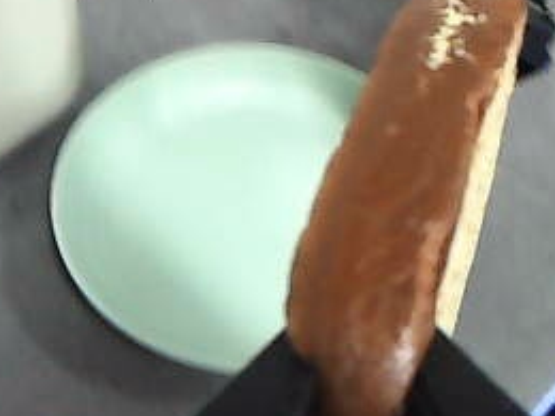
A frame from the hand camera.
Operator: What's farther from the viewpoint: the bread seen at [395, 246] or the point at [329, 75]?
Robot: point at [329, 75]
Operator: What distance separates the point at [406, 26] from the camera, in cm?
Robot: 12.6
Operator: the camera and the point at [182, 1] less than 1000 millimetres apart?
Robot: Yes
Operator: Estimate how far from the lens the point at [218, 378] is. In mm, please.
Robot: 461
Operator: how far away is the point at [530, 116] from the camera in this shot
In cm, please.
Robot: 56.3
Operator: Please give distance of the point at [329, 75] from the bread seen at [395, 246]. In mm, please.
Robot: 447
